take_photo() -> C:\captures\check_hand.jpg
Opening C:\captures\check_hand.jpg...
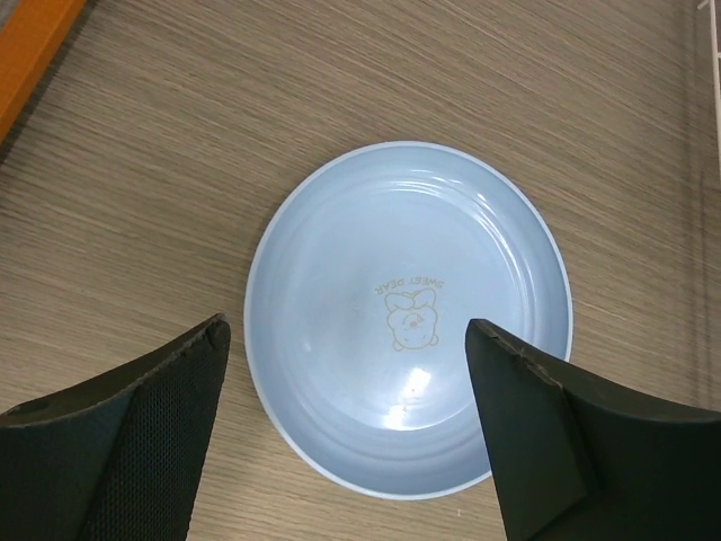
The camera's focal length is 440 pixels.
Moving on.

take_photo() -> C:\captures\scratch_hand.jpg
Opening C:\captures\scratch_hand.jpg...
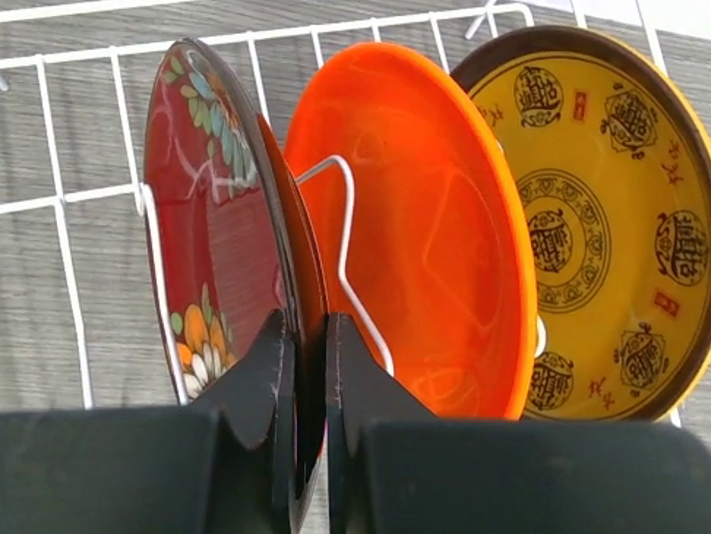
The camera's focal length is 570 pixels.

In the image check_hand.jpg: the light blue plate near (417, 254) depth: 27.5 centimetres.
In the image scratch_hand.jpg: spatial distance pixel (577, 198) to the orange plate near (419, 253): 6.8 centimetres.
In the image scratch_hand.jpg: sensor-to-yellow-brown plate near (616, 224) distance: 20.1 centimetres.
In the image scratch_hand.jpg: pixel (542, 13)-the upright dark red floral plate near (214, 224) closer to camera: The upright dark red floral plate near (214, 224).
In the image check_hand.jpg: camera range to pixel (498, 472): 11.9 centimetres.
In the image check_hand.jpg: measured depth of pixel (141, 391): 8.7 centimetres.
